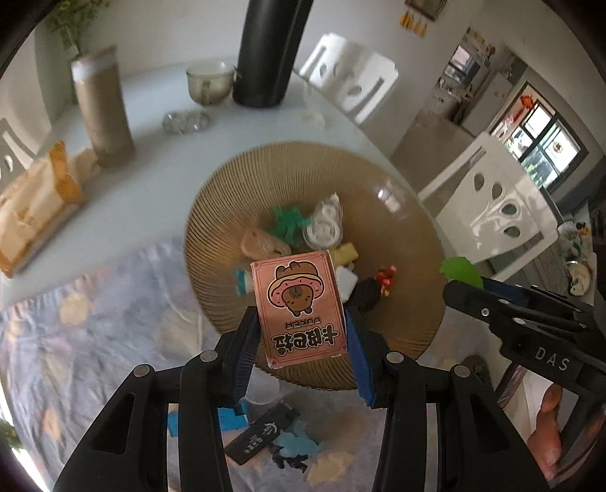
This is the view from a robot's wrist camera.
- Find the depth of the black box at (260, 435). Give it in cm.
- 15.8 cm
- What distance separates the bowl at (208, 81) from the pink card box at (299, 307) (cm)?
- 43.6 cm
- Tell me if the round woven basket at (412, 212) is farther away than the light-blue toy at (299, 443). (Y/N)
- Y
